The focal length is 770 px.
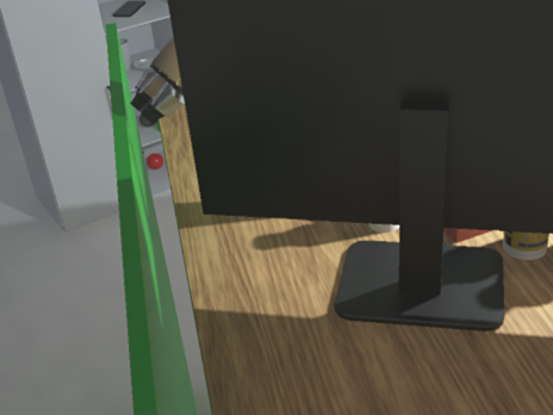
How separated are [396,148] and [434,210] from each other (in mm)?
90

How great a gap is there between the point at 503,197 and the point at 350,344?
263 millimetres

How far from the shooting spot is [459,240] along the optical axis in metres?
1.12

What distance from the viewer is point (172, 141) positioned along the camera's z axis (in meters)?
1.46

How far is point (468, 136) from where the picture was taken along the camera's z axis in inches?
35.63

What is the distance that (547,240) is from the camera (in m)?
1.07

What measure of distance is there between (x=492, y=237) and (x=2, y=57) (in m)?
1.94

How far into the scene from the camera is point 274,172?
0.99 metres

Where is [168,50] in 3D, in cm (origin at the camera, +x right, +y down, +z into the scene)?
(-16.6, -24.2, 120.5)

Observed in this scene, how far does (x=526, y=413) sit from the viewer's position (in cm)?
84.8

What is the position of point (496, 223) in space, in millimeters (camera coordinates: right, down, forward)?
(277, 20, 963)

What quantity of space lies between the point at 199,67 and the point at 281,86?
0.10m

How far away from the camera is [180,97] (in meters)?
1.17

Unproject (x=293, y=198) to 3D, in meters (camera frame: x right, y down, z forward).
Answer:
(0.023, -0.012, 1.010)

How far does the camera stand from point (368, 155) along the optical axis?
3.116 feet

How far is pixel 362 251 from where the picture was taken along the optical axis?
110.8cm
